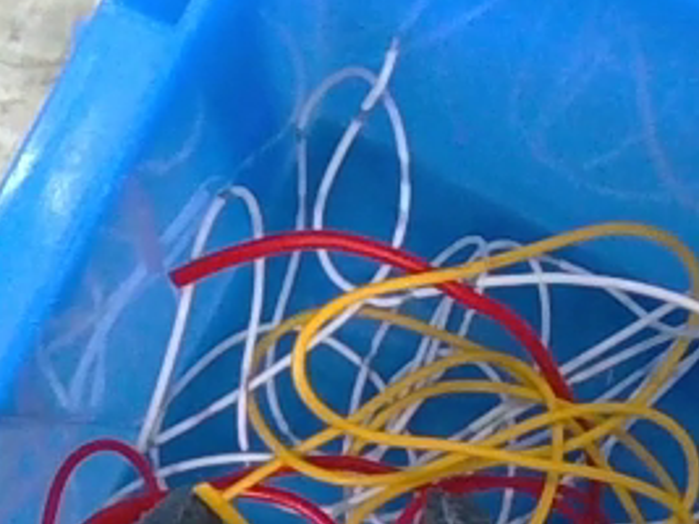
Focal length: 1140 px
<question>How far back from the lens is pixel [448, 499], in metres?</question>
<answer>0.143 metres</answer>
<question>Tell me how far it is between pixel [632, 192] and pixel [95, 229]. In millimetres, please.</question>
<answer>91 millimetres</answer>
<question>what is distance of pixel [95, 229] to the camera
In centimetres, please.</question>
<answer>12.7 centimetres</answer>
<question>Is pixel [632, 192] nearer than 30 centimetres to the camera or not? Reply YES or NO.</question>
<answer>YES</answer>
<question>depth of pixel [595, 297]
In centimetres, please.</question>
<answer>21.8 centimetres</answer>
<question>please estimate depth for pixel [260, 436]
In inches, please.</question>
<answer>8.5 inches</answer>
